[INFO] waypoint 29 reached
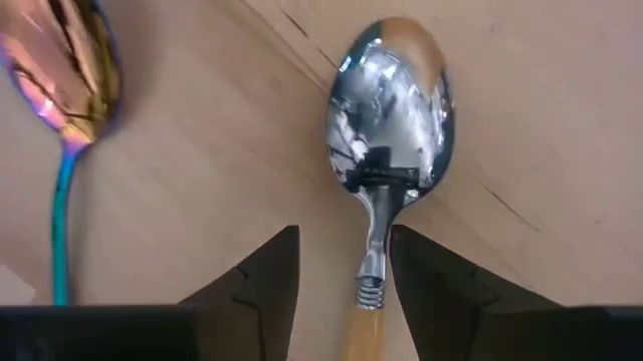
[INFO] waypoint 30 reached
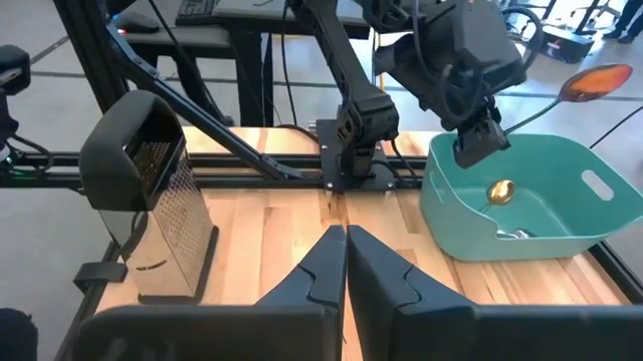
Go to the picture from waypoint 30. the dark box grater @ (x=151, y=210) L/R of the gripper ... left
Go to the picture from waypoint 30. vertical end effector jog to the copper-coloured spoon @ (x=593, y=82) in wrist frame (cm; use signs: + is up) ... +3.3
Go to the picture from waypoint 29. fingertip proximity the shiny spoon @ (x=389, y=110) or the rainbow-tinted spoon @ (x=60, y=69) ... shiny spoon
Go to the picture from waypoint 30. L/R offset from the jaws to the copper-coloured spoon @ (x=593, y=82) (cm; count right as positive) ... +29.6
